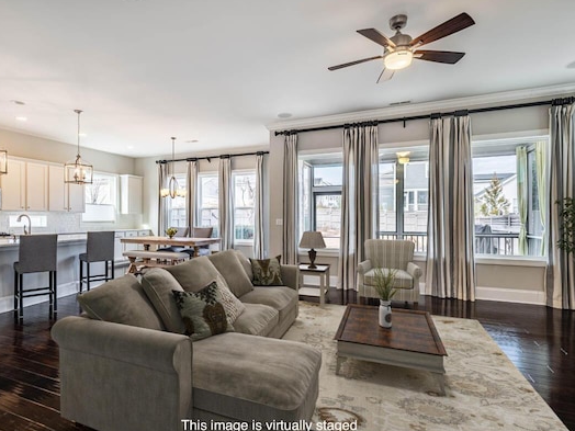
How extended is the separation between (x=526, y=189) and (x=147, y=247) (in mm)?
6924

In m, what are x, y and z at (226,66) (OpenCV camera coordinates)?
(-0.74, -1.79, 3.73)

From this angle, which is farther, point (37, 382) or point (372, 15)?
point (372, 15)

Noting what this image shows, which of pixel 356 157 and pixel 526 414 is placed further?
pixel 356 157

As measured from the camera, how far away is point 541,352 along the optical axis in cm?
309

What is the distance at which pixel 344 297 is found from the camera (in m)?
5.02

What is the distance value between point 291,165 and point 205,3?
11.6ft

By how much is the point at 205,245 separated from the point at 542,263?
5374 millimetres

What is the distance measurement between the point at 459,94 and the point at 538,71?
3.03ft

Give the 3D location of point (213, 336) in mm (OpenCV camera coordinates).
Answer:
(-503, 812, 2069)

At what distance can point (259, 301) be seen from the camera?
10.0 feet

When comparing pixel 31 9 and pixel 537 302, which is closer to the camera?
pixel 31 9

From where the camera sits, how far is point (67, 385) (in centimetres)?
175

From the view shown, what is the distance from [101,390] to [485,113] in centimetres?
583

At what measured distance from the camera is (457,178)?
16.5ft

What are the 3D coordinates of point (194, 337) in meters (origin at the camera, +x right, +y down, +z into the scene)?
(-0.61, 0.80, 2.00)

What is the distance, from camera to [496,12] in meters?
2.93

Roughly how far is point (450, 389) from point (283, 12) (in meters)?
3.35

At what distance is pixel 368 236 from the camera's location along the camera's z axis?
5415 millimetres

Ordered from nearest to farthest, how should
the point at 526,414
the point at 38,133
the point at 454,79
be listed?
1. the point at 526,414
2. the point at 454,79
3. the point at 38,133

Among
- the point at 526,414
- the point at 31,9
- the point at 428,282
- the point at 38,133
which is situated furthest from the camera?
the point at 38,133

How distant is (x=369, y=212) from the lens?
5445mm

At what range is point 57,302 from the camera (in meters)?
4.45
